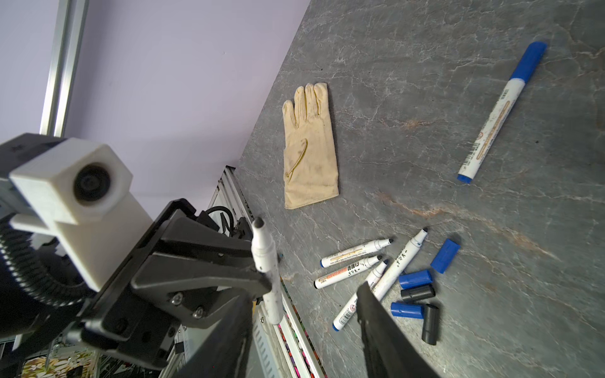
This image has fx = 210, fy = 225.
Once the image is turned upside down by a half-turn rotation, is the black cap seen at (431, 310) on the right or left of the cream glove? Answer: Left
Shifting the blue pen cap seen at (419, 278) which way, right or left in the camera view, would widen the horizontal gap between it and the cream glove? Answer: Right
If the items were numbered upward starting from the bottom of the picture, which of the cream glove or the black cap seen at (431, 310) gets the larger number? Answer: The cream glove
If you faced the camera, which of your ears, right or left, would be farther from the blue pen cap seen at (419, 278)? Answer: Right
In the camera image, with column numbers increasing leftward, does the black cap seen at (431, 310) have a larger or smaller column number than the gripper? Answer: Smaller
Suppose we store range-from-camera for the black cap seen at (431, 310) and the cream glove. Which gets the maximum of the two ranges, the black cap seen at (431, 310) or the cream glove? Answer: The cream glove
